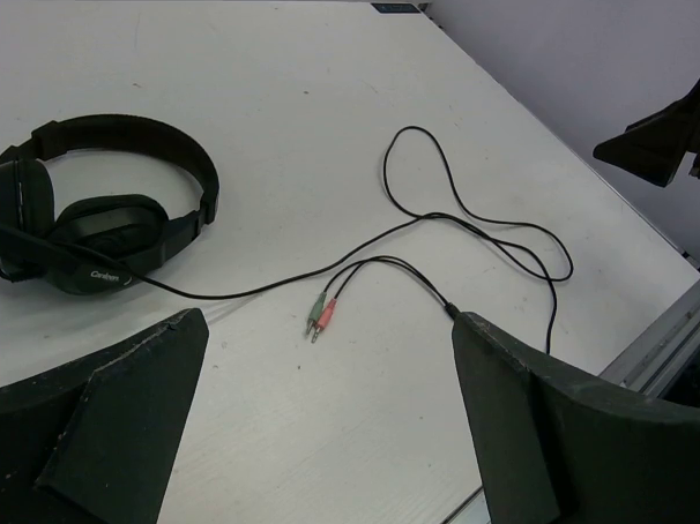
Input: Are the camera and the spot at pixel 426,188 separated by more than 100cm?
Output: no
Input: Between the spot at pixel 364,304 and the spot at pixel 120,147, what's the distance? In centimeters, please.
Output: 28.3cm
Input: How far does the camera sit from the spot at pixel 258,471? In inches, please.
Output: 12.5in
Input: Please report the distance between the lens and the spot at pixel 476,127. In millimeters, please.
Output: 687mm
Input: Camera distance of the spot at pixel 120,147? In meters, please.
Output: 0.441m
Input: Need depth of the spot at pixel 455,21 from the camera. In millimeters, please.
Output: 904mm
